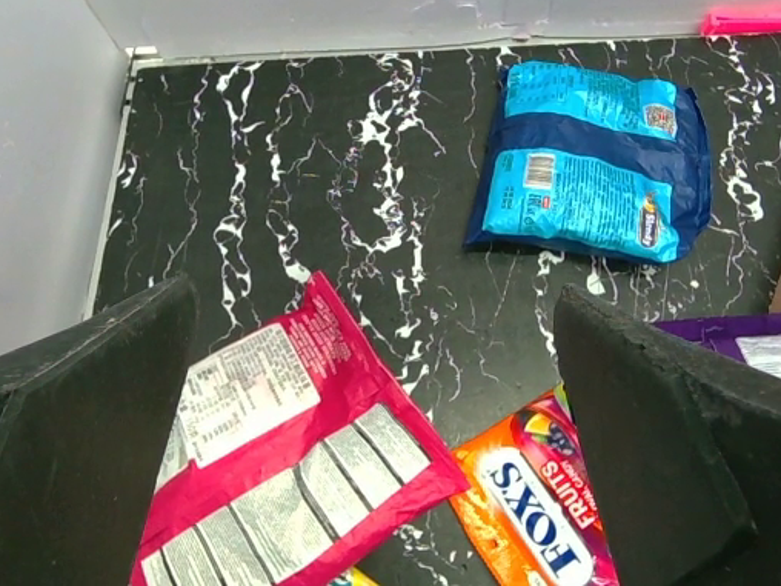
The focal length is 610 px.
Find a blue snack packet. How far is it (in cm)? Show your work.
Pixel: (597, 169)
Endpoints: (488, 152), (709, 173)
Size in the image = √((709 - 488)² + (173 - 152)²) = 222 px
True size ≈ 18.4 cm
Depth = focal length × true size / size in the image = 610 × 18.4 / 222 = 50.6 cm
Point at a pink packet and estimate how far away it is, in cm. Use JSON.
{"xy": [303, 454], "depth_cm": 41.0}
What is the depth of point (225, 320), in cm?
49.9
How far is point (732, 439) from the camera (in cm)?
7.3
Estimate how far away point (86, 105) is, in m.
0.571
